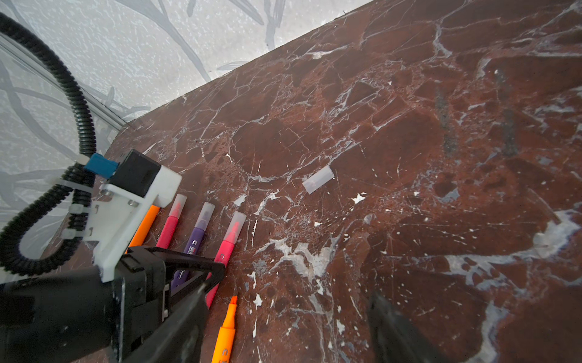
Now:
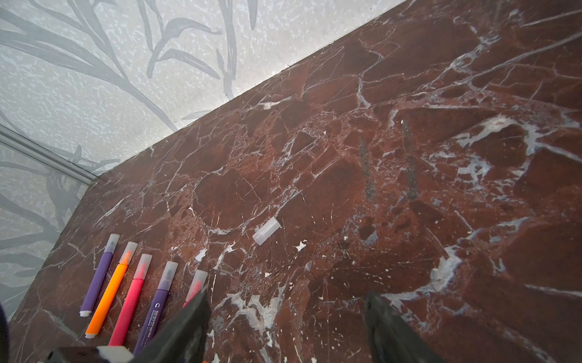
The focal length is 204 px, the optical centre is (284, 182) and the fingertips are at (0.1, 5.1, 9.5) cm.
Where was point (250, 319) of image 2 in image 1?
[297, 265]
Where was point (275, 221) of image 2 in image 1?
[327, 171]
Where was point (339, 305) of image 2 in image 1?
[406, 262]
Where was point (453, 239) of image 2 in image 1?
[569, 202]
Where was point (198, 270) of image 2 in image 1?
[237, 213]
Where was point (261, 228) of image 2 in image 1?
[309, 178]
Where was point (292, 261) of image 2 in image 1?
[347, 212]
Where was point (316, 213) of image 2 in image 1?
[378, 166]
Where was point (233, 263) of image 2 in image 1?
[276, 210]
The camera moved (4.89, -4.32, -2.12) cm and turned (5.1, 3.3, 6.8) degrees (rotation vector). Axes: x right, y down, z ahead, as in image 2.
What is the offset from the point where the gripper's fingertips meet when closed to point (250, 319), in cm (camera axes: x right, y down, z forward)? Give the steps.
In image 1: (297, 265)
Lens distortion: small
Corrected for the turn = (297, 265) rotated by (-5.1, -3.3, -6.8) degrees = (297, 285)
Parallax in x = 297 - 250 = 47 px
Pixels from centre = 297 - 284 = 13 px
Depth = (focal length × move right - pixels from centre × move ahead) / parallax = (204 × 4.89 - 13 × (-2.12)) / 47 = (997.56 - (-27.56)) / 47 = 1025.12 / 47 = 21.8 cm
Right of the camera ≈ -3.6 cm
Down from the camera ≈ 13.6 cm
Offset = (right, down, depth) - fingertips = (-3.6, 13.6, 21.8) - (0.1, 5.1, 9.5) = (-3.7, 8.5, 12.3) cm
Is that point where the fingertips would close? no
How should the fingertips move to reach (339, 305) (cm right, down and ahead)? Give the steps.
In image 1: (406, 262)
Lens distortion: small
Corrected for the turn = (406, 262) rotated by (-5.1, -3.3, -6.8) degrees = (404, 266)
Parallax in x = 404 - 339 = 65 px
Pixels from centre = 404 - 284 = 120 px
Depth = (focal length × move right - pixels from centre × move ahead) / parallax = (204 × 4.89 - 120 × (-2.12)) / 65 = (997.56 - (-254.4)) / 65 = 1251.96 / 65 = 19.3 cm
Right of the camera ≈ 5.2 cm
Down from the camera ≈ 10.9 cm
Offset = (right, down, depth) - fingertips = (5.2, 10.9, 19.3) - (0.1, 5.1, 9.5) = (5.1, 5.8, 9.8) cm
Is that point where the fingertips would close? no
